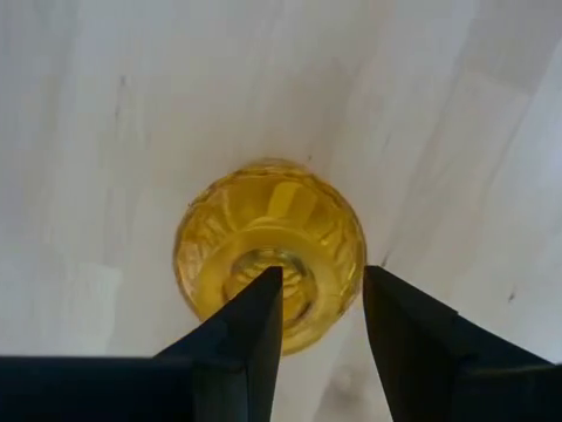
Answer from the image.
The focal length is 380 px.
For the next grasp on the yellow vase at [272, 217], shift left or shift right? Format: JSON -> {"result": "left"}
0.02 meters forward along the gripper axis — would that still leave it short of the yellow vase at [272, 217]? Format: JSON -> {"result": true}
